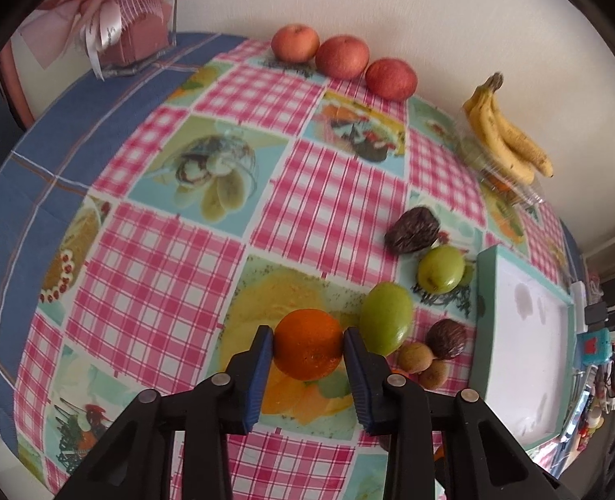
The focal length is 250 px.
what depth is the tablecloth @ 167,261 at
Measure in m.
I'd say 0.161 m.
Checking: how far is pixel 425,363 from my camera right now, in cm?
Looks like 15.6 cm.
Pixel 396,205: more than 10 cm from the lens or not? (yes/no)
Yes
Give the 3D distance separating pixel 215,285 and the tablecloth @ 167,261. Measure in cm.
Estimated: 4.1 cm.
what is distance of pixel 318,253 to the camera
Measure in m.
It's roughly 0.192 m from the lens.
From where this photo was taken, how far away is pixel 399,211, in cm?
That's 22.8 cm.
